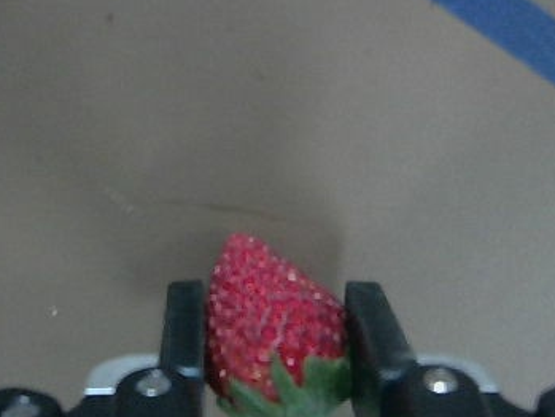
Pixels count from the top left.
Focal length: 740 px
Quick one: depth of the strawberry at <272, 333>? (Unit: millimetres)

About 142 mm.

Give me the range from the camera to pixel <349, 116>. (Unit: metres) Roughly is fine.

About 0.15 m.

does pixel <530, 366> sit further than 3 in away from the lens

Yep.

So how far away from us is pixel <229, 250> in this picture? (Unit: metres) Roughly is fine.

About 0.15 m.

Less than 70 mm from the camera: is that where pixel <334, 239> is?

Nope.

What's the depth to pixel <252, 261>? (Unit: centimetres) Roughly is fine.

About 15 cm.

